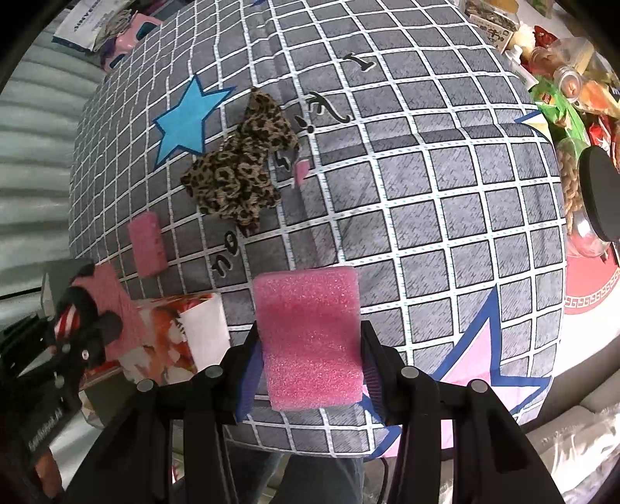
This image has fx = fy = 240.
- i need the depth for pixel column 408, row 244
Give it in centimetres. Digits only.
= 16.9
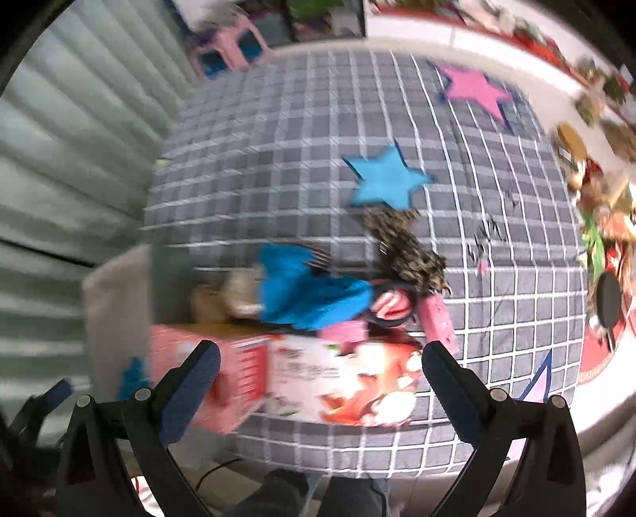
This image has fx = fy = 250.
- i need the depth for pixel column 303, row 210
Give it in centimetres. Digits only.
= 32.6
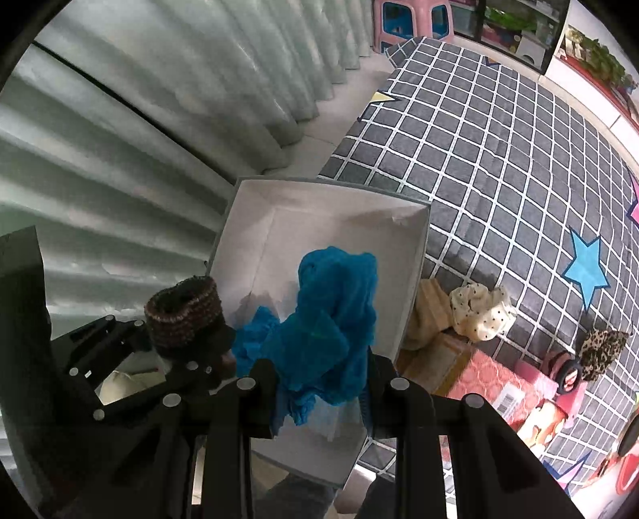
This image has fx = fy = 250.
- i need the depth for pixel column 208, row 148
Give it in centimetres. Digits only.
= 62.6
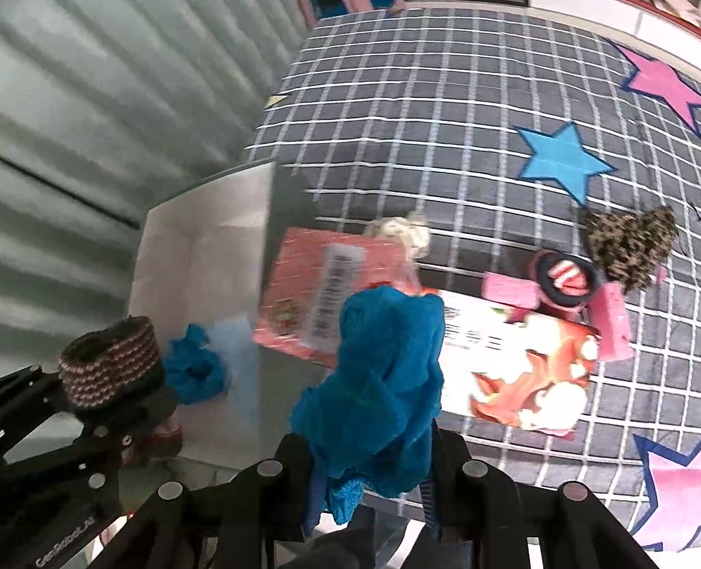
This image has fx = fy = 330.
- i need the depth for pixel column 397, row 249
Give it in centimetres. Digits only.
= 18.0
